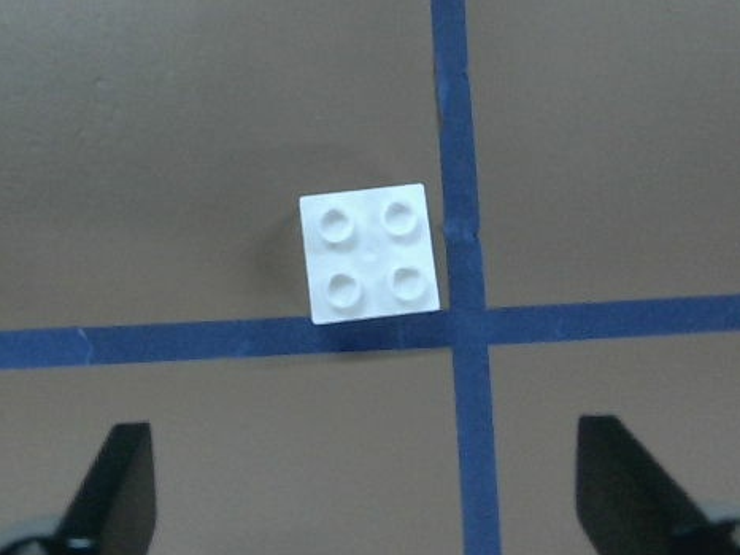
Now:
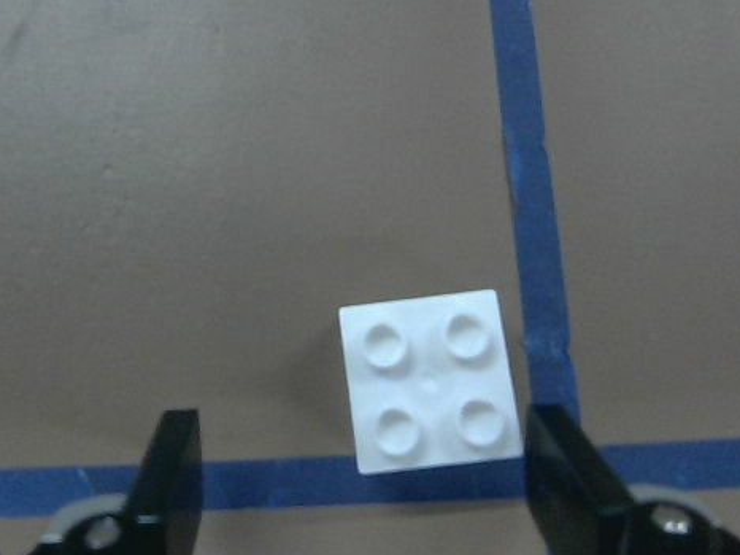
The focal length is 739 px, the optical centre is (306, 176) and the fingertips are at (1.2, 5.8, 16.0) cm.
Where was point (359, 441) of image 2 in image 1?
[314, 299]
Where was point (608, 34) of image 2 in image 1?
out of view
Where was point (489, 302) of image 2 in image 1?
[418, 193]
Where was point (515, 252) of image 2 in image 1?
[439, 156]
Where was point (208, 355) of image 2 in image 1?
[187, 237]
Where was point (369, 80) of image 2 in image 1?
[325, 11]
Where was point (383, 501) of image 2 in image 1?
[328, 351]
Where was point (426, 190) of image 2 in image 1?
[370, 104]
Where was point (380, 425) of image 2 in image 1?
[330, 286]
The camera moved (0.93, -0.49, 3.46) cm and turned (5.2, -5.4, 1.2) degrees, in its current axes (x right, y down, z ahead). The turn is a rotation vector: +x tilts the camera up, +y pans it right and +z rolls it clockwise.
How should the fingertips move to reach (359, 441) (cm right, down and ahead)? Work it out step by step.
Match in image 1: (314, 299)
Lens distortion: small
Corrected for the turn = (314, 299) rotated by (-5.2, 5.4, -1.2) degrees = (388, 369)
Parallax in y = 369 − 441 = -72 px
Pixels from centre = 369 − 176 = 193 px
Depth = (focal length × move down − pixels from centre × move ahead) / parallax = (739 × (-0.49) − 193 × 3.46) / (-72) = (-362.11 − 667.78) / (-72) = -1029.89 / (-72) = 14.3 cm
Right of the camera = (x − centre x) × depth / focal length = (359 − 306) × 14.3 / 739 = 1.0 cm
Down from the camera = (y − centre y) × depth / focal length = (441 − 176) × 14.3 / 739 = 5.1 cm
Offset = (right, down, depth) − fingertips = (1.0, 5.1, 14.3) − (1.2, 5.8, 16.0) = (-0.2, -0.7, -1.7) cm
Between the fingers? yes
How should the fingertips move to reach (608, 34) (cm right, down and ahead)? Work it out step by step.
Match in image 1: out of view, so can't triangulate
Estimated depth ≈ 17.8 cm
Right of the camera = (x − centre x) × depth / focal length = (608 − 306) × 17.8 / 739 = 7.3 cm
Down from the camera = (y − centre y) × depth / focal length = (34 − 176) × 17.8 / 739 = -3.4 cm
Offset = (right, down, depth) − fingertips = (7.3, -3.4, 17.8) − (1.2, 5.8, 16.0) = (6.1, -9.2, 1.8) cm
Between the fingers? no
